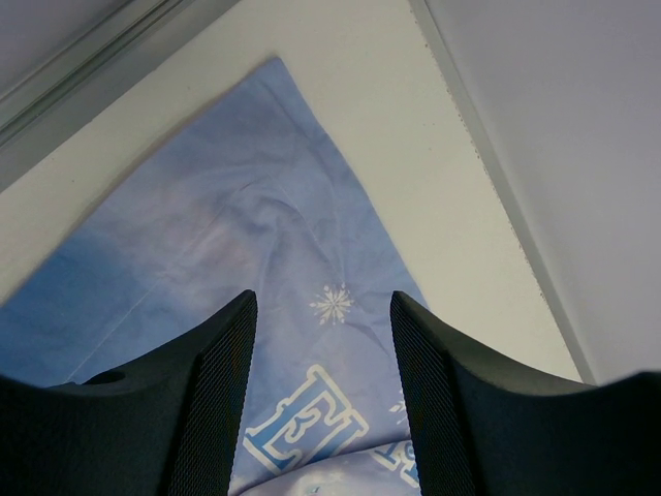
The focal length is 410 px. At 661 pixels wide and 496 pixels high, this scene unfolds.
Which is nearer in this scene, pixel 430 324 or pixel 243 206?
pixel 430 324

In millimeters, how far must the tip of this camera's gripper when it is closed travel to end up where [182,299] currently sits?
133

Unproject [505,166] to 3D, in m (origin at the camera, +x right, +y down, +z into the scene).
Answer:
(0.149, -0.071, 0.346)

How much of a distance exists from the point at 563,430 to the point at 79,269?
23.7cm

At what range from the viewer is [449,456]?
8.3 cm

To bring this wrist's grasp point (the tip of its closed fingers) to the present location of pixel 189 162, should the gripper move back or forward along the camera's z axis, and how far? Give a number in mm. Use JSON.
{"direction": "forward", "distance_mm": 82}

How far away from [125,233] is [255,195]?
0.253ft

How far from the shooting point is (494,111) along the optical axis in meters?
0.31

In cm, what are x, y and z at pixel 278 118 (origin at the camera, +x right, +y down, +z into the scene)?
(-3.3, -8.1, 24.9)

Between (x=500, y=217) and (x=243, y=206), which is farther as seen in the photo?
(x=500, y=217)

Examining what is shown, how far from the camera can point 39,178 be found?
20.0cm

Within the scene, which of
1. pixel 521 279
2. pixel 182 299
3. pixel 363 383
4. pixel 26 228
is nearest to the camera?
pixel 26 228

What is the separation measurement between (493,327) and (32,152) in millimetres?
391

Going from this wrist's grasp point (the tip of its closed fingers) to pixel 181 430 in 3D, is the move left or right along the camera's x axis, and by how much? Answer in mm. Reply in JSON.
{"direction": "left", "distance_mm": 24}

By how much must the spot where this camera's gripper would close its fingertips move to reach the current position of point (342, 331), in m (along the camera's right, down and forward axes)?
(0.012, 0.044, 0.162)

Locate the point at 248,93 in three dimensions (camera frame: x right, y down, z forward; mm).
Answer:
(-49, -92, 237)

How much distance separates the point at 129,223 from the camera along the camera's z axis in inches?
8.83

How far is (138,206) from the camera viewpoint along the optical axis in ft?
0.74

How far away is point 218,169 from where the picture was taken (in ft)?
0.79

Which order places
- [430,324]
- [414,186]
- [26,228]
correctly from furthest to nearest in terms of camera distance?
[414,186], [26,228], [430,324]

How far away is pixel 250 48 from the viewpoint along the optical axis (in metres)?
0.23

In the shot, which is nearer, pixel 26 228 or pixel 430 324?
pixel 430 324

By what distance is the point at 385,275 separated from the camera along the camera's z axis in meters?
0.32

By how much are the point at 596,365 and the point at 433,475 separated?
530mm

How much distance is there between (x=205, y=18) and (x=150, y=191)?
0.325ft

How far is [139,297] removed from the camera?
9.31 inches

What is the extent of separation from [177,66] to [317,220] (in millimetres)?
124
